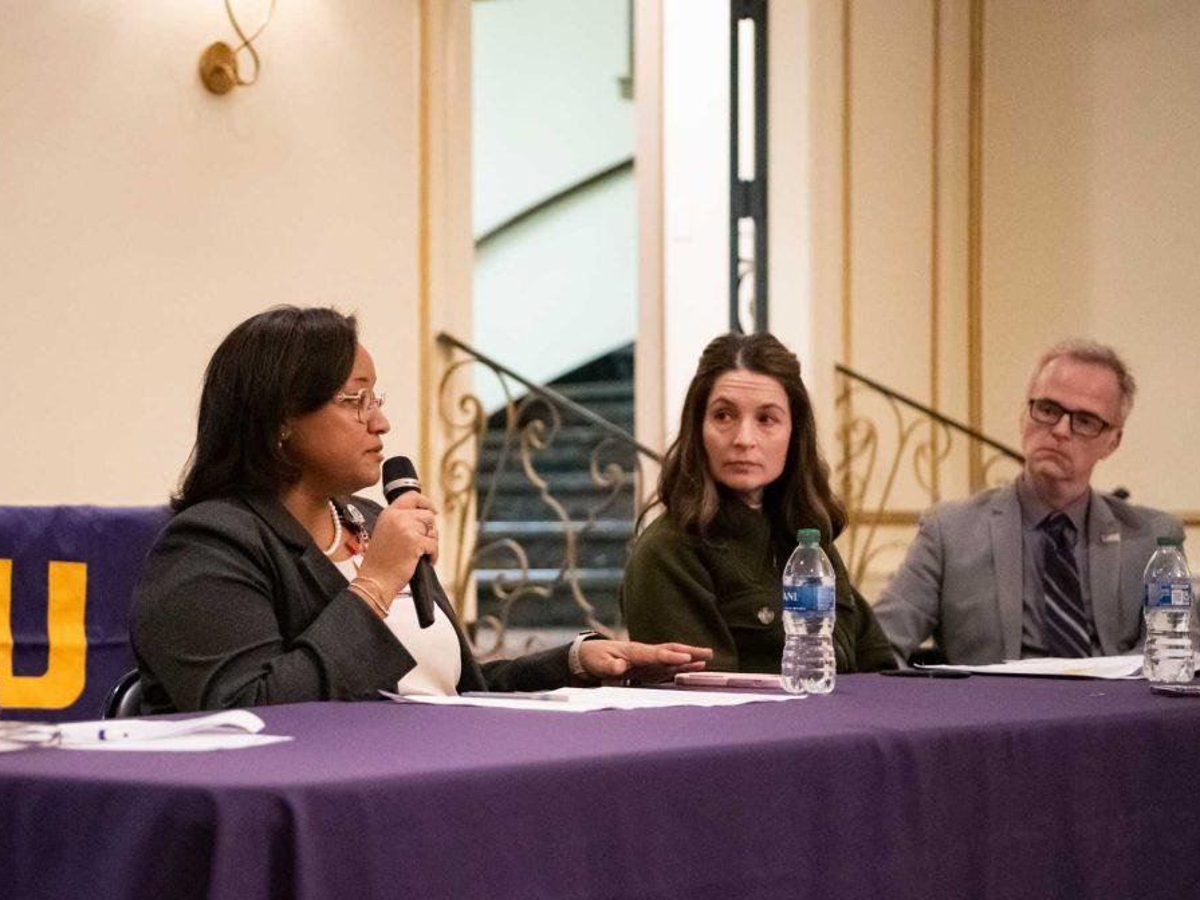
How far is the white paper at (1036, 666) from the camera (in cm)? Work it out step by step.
Opposite edges: (930, 667), (1143, 666)
Real size ~ 33.1 cm
Apparent size = sqrt((1143 - 930)**2 + (667 - 666)**2) = 213 px
Focal length ~ 1960 px
Depth = focal length * real size / apparent size = 1960 * 33.1 / 213 = 304.6 cm
